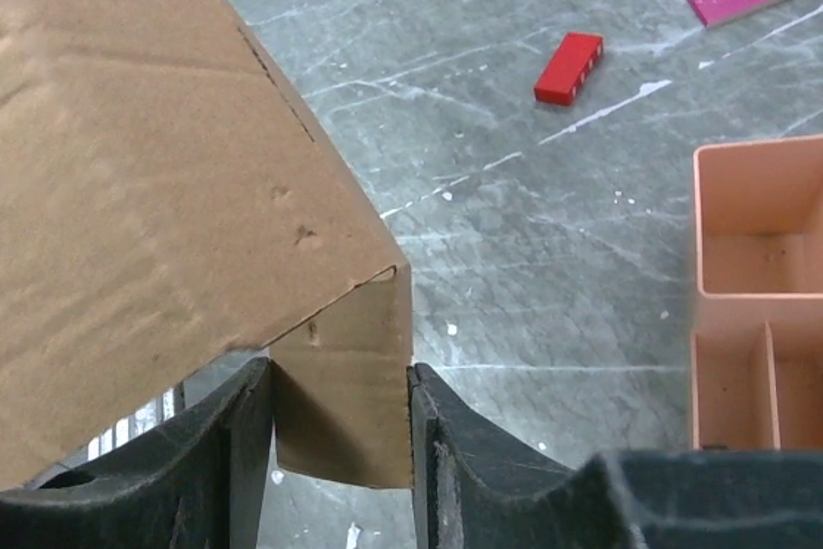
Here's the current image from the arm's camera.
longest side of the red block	62 mm
